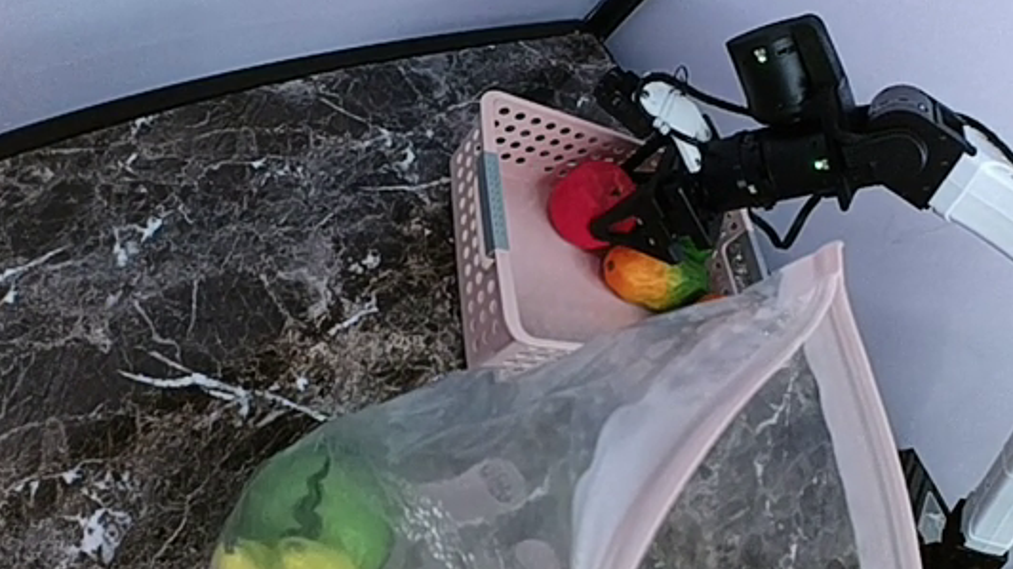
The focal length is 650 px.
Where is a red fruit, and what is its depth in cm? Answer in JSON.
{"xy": [596, 187], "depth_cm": 54.6}
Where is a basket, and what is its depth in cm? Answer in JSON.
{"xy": [537, 301], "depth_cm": 52.3}
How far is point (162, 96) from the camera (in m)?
0.403
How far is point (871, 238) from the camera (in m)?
0.742
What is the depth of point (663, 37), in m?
0.816
